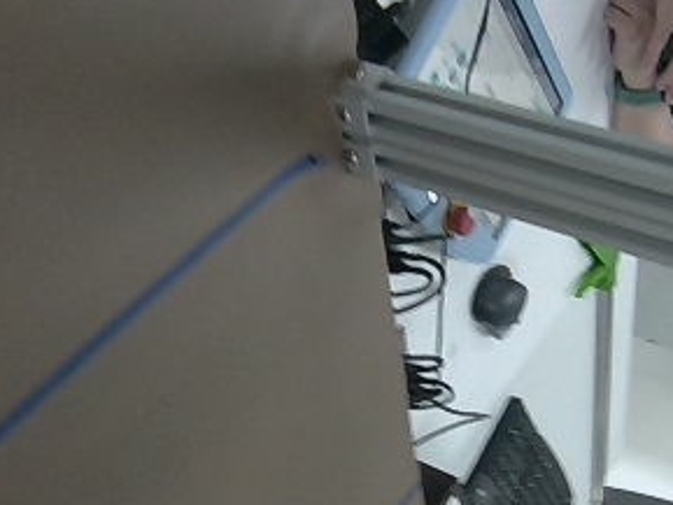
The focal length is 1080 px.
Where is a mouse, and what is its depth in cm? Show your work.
Pixel: (497, 303)
Endpoints: (477, 321), (518, 280)
Size in pixels = √((518 − 477)² + (321 − 280)²) = 58 px
Actual size ≈ 6.3 cm
Depth = focal length × actual size ÷ size in pixels = 1080 × 6.3 ÷ 58 = 117.3 cm
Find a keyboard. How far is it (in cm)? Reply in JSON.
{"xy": [518, 496], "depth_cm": 148.7}
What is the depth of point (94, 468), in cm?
58.5
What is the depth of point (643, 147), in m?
0.573
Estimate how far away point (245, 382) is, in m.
0.680
